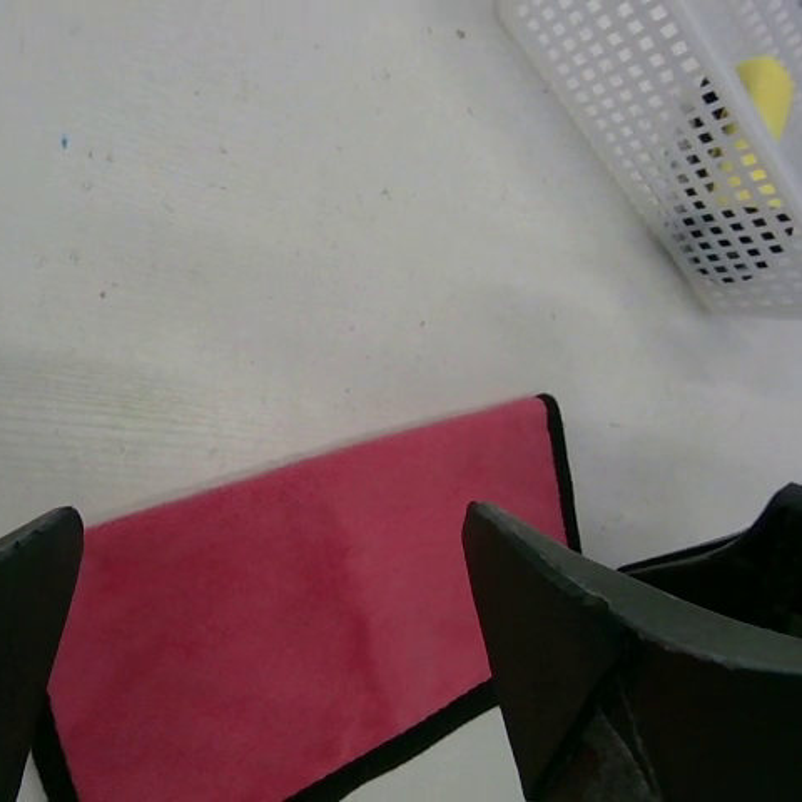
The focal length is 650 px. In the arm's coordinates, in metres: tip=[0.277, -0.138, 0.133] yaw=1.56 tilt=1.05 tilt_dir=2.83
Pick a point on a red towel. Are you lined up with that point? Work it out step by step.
Red towel: pixel (271, 642)
Going straight down, the gripper lands at: (138, 506)
Offset right in the image ≈ 0.056 m
Offset up in the image ≈ -0.056 m
Image right, in the arm's axes = (cos(yaw), sin(yaw)) = (cos(1.56), sin(1.56)) = (0.011, 1.000)
Image up, in the arm's axes = (-sin(yaw), cos(yaw)) = (-1.000, 0.011)
Move = offset right × image right + offset up × image up = 0.056 × (0.011, 1.000) + (-0.056) × (-1.000, 0.011) = (0.057, 0.055) m
Goal = tip + move = (0.277, -0.138) + (0.057, 0.055) = (0.334, -0.083) m
Length of the move = √(0.057² + 0.055²) = 0.079 m
Lined up (within 0.02 m)? 0.079 ≥ 0.02, so no
